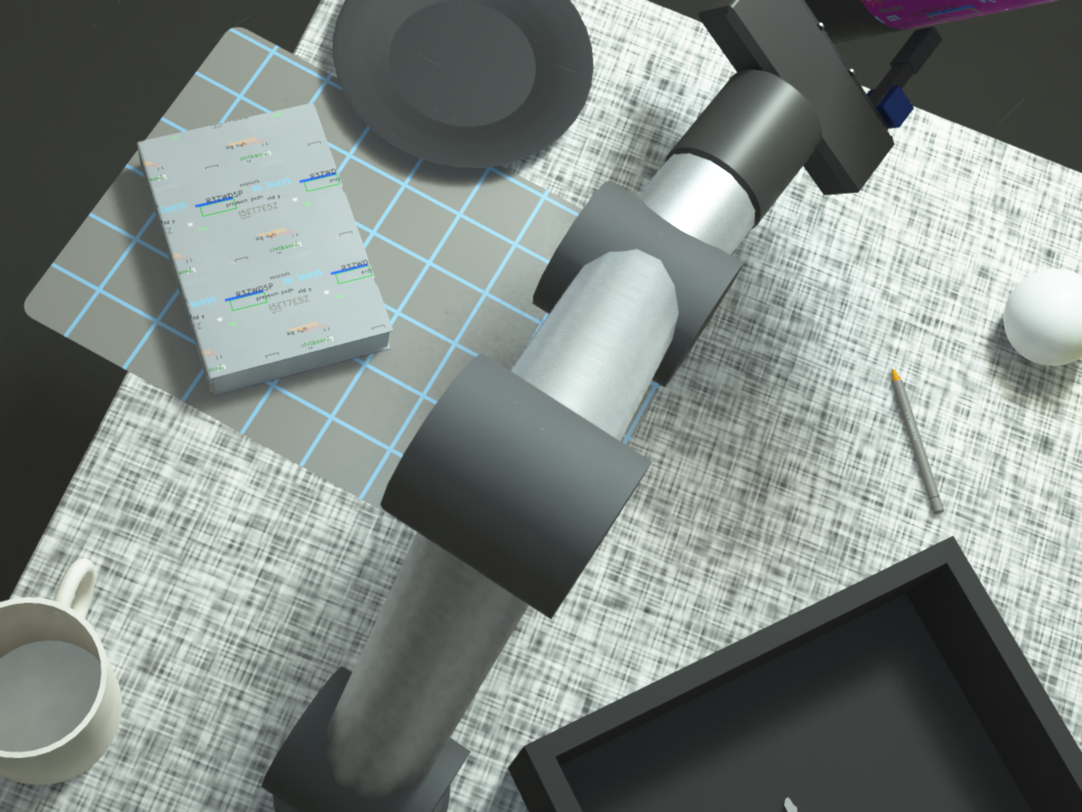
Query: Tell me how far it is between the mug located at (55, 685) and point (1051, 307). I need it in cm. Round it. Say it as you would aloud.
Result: sixty-eight centimetres
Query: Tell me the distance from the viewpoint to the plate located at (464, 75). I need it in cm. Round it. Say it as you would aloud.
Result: one hundred seventeen centimetres
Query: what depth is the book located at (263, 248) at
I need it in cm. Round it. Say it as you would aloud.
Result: one hundred seven centimetres
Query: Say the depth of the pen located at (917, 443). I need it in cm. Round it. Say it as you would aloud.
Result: one hundred eleven centimetres
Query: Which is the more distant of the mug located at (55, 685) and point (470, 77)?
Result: point (470, 77)
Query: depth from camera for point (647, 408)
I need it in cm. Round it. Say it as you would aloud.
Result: one hundred ten centimetres
